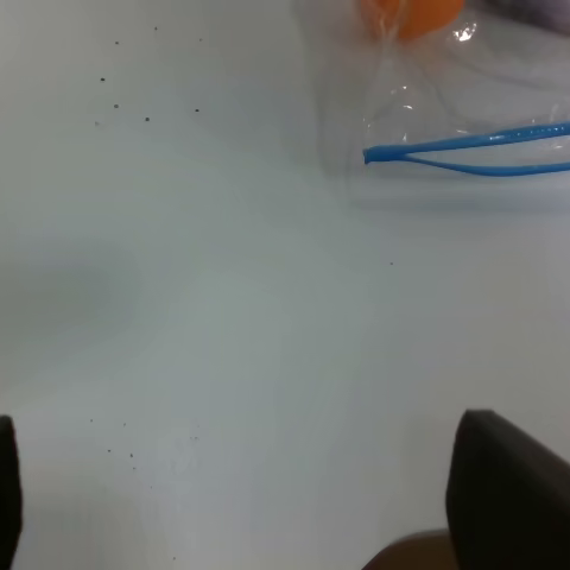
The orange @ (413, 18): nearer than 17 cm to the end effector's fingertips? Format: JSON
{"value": false}
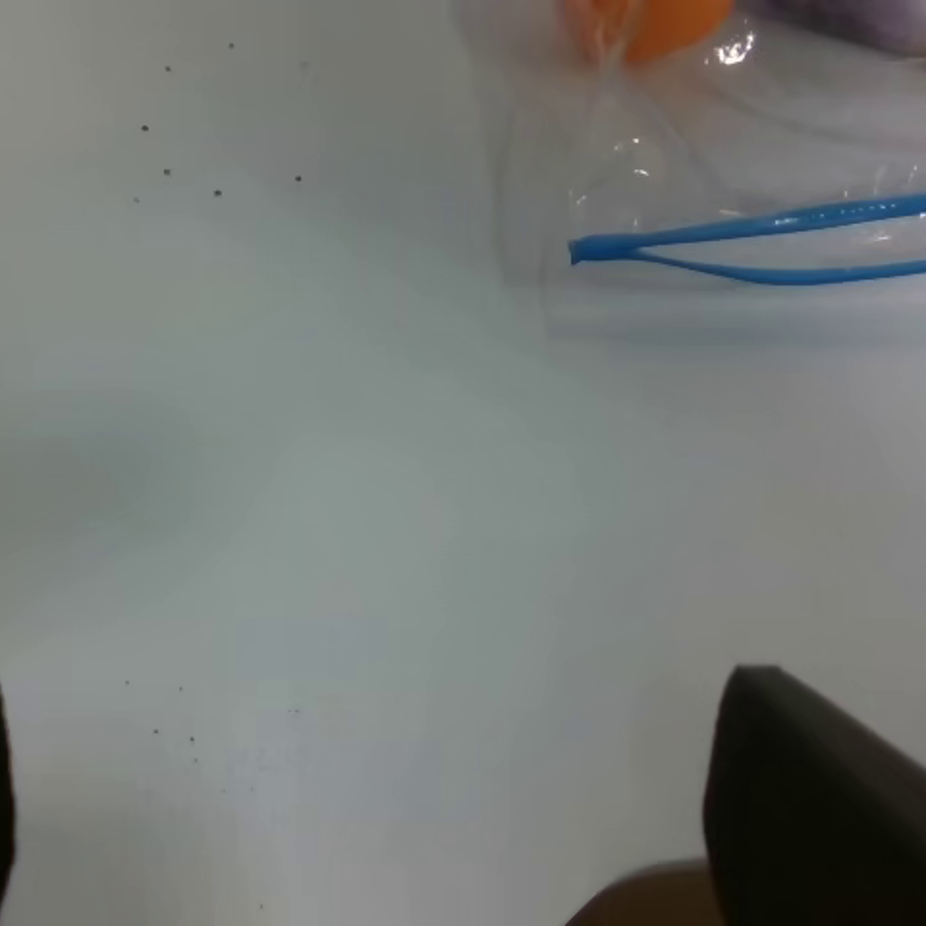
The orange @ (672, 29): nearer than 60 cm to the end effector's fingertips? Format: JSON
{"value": true}
